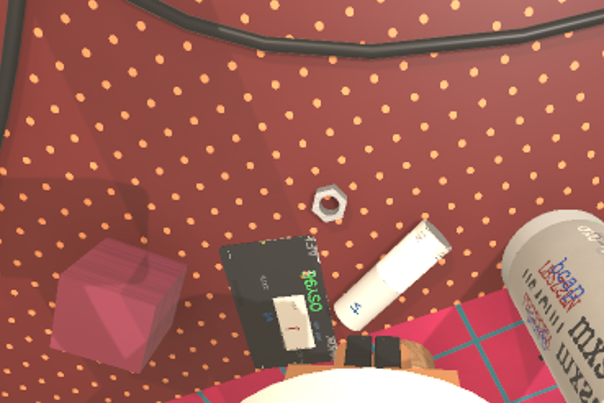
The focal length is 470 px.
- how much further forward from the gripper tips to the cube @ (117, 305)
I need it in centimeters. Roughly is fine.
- 7 cm.
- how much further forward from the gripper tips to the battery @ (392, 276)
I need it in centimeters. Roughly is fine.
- 9 cm.
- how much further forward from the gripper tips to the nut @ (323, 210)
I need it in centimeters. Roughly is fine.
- 11 cm.
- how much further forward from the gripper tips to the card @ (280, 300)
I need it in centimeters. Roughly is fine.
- 11 cm.
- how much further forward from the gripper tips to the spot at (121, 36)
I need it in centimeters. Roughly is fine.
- 11 cm.
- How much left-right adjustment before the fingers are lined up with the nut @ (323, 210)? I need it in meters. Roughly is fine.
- Left by 0.03 m.
